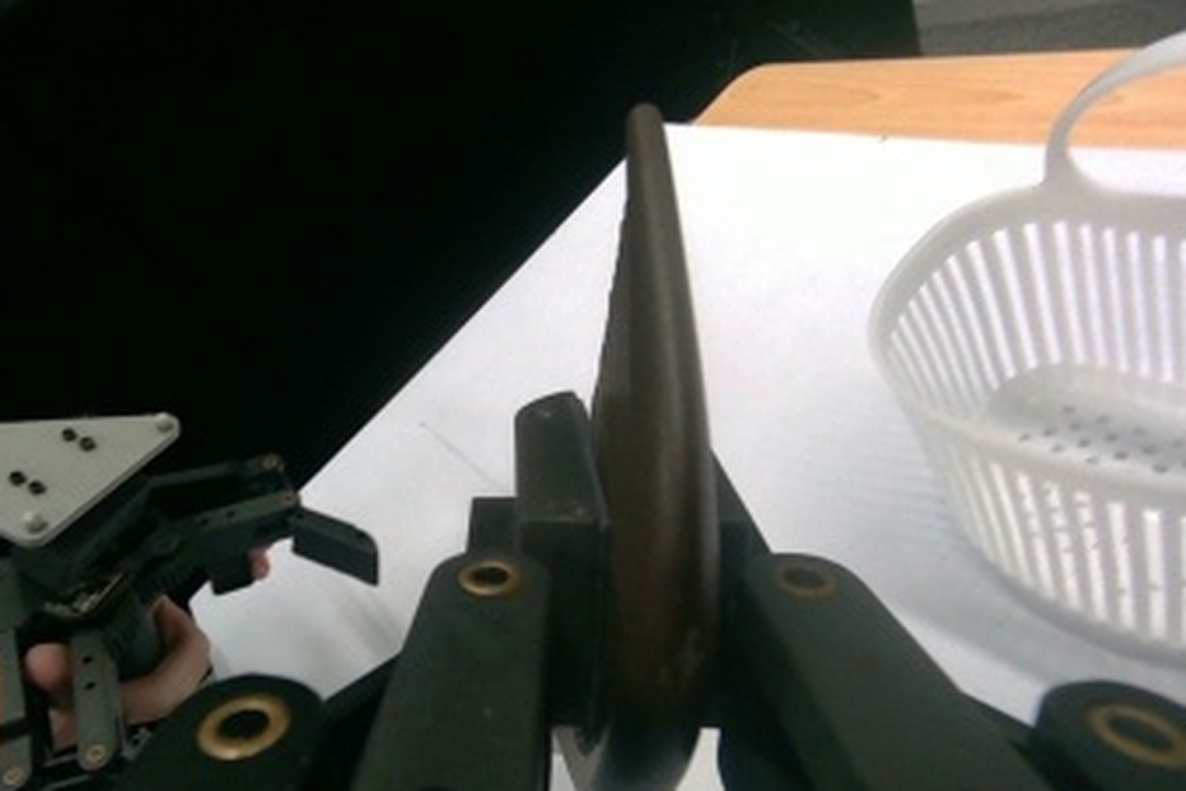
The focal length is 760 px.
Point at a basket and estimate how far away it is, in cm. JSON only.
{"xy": [1072, 316], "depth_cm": 26.3}
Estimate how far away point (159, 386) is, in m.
1.07
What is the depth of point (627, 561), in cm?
7.2
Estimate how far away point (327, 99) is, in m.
1.06
